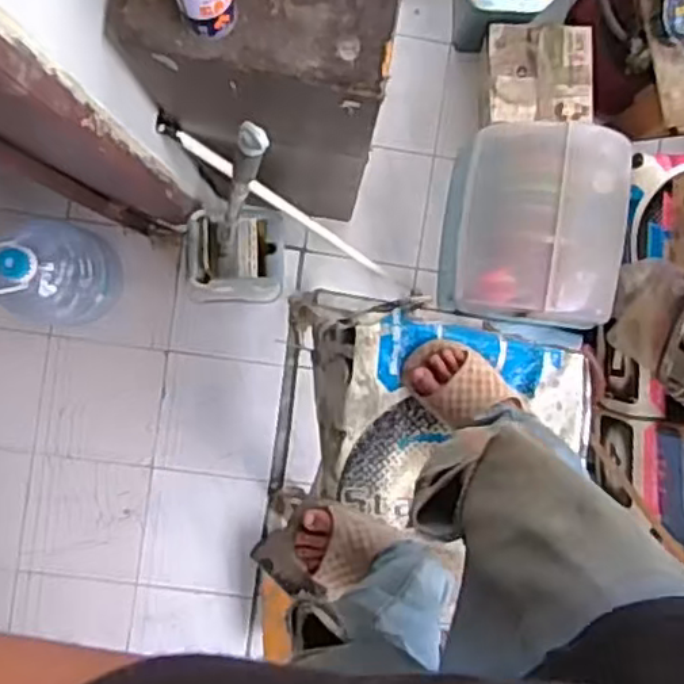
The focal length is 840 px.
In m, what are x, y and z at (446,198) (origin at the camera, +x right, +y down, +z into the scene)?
(0.269, -0.370, 2.147)

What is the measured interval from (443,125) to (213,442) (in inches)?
39.08

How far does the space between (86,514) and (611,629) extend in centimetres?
179.0

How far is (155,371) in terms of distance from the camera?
6.862 ft

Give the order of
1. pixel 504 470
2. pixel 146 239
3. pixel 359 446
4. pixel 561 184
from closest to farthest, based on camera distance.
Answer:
pixel 504 470, pixel 359 446, pixel 561 184, pixel 146 239

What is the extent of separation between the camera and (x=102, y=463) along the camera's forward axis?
2097 mm

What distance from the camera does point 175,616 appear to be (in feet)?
6.912

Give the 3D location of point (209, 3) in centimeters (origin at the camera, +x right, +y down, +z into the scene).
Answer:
(-14.7, -37.6, 93.0)

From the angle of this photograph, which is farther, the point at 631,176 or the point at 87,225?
the point at 87,225

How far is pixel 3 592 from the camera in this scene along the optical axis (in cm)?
207.8

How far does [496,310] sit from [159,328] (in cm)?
82.3

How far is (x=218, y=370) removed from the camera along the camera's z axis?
2.084 m

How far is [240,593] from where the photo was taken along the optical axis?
6.845 feet

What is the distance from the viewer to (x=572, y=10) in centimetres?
216.0

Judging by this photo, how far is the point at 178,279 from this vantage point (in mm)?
2065

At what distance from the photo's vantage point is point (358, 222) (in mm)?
2156

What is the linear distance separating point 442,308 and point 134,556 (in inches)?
38.33

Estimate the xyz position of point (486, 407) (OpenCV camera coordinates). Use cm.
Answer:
(19.9, 8.9, 115.0)

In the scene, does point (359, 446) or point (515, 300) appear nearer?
point (359, 446)

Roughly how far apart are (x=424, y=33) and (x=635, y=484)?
1222 mm

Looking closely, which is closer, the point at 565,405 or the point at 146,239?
the point at 565,405

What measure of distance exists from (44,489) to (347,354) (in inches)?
47.35

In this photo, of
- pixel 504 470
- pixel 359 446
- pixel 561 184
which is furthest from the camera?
pixel 561 184
